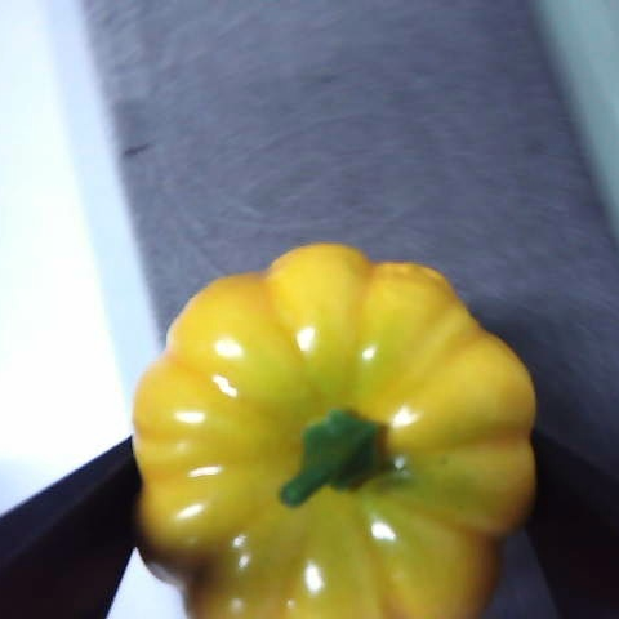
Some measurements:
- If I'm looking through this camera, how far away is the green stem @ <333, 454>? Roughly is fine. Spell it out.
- nine centimetres
